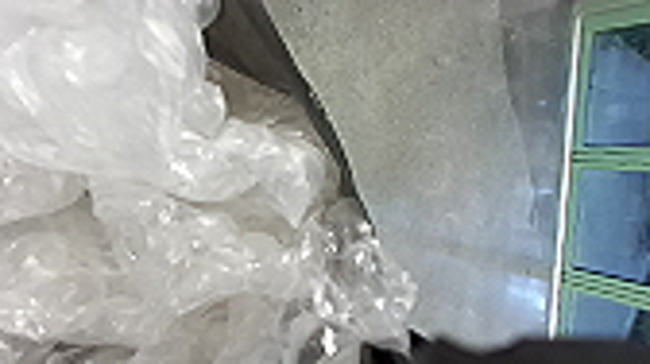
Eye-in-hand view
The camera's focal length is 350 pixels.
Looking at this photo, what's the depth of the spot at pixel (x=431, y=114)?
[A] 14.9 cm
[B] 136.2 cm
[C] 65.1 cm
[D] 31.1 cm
[B]
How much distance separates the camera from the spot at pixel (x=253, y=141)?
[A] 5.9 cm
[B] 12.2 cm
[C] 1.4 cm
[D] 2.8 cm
[B]
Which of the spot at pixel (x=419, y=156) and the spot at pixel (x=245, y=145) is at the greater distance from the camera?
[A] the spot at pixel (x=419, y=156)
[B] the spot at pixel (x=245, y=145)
[A]
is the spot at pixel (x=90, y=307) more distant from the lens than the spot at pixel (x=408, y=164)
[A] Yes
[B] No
[B]
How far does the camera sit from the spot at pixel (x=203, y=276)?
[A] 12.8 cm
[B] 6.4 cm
[A]
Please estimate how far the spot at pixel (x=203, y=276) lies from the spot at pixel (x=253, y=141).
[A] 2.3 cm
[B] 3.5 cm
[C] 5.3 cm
[C]
